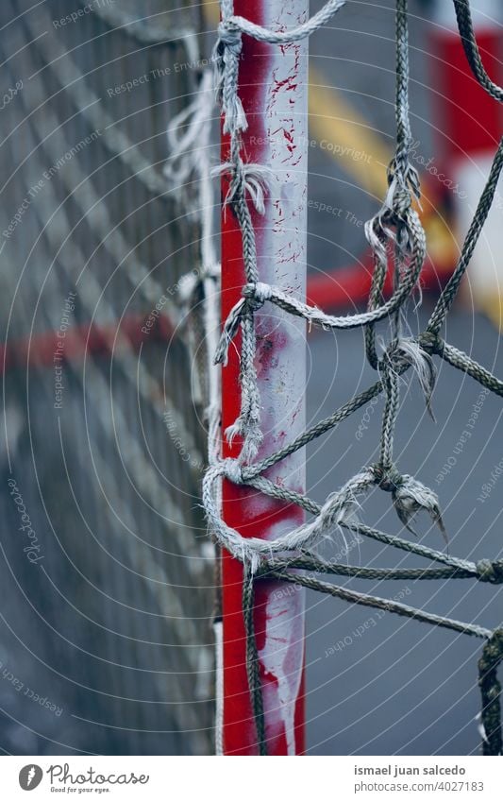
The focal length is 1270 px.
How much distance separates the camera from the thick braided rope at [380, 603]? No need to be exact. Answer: ~88 cm
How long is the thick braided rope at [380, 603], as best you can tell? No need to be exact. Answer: ~16 cm
